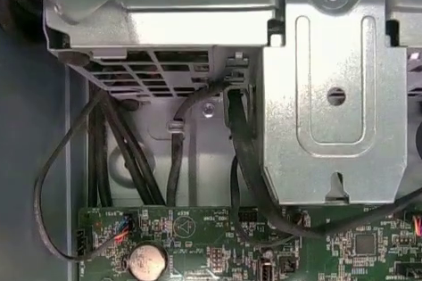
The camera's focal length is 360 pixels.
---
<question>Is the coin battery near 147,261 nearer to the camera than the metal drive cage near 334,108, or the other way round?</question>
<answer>The metal drive cage</answer>
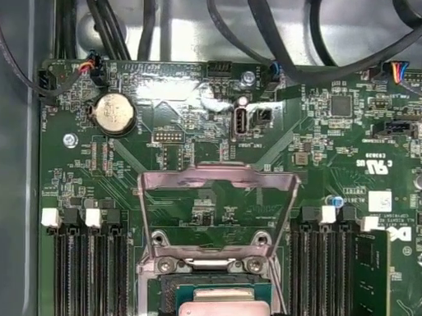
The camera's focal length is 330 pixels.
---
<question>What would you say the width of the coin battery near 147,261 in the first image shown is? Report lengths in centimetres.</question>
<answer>2 cm</answer>
